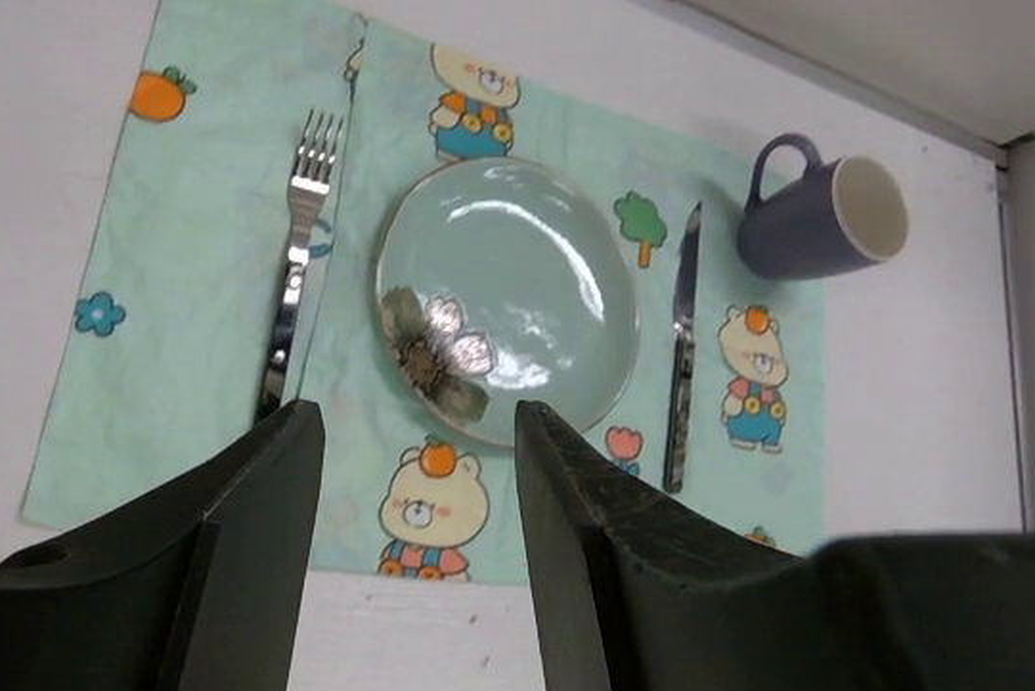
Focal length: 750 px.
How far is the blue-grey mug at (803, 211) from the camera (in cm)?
54.0
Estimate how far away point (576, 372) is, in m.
0.52
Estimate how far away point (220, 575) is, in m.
0.08
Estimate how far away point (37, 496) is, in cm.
38.5
